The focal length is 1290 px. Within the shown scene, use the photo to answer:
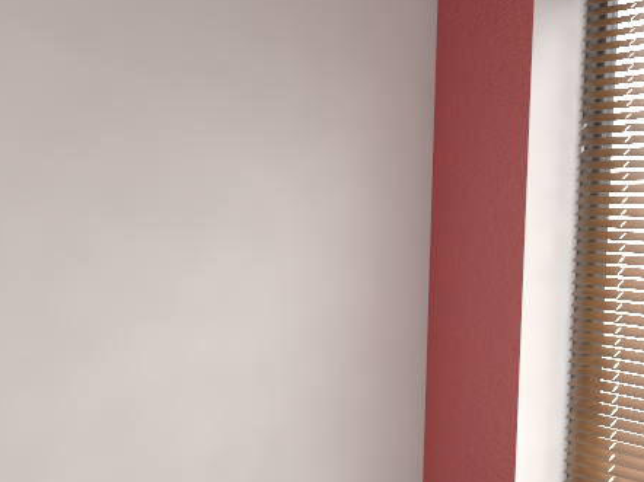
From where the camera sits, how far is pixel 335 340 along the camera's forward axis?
4.22m

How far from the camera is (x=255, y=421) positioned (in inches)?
161

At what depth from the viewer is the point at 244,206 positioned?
13.2ft

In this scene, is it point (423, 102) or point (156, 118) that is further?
point (423, 102)

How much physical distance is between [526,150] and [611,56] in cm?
37

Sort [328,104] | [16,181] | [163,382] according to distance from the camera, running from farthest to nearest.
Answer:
[328,104]
[163,382]
[16,181]

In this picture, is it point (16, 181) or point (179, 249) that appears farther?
point (179, 249)

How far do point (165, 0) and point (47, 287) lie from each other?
36.1 inches

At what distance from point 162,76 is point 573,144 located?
4.17 ft

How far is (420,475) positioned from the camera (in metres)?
4.41

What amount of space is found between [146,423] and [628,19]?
186 cm

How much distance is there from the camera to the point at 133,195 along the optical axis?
3.85m

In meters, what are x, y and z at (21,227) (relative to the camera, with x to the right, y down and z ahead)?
(-0.86, -0.04, 3.68)

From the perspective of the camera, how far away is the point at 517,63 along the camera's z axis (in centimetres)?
400

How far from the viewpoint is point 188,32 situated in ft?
12.9

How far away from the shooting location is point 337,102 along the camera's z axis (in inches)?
165

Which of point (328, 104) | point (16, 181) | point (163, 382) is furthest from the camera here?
point (328, 104)

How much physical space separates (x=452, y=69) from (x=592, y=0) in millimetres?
522

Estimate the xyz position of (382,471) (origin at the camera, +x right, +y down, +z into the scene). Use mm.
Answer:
(205, 778, 4328)

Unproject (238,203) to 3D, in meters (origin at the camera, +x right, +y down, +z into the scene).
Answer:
(-0.26, -0.12, 4.03)

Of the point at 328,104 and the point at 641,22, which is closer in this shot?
the point at 641,22

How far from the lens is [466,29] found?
423 cm

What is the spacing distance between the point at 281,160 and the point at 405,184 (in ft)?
1.55
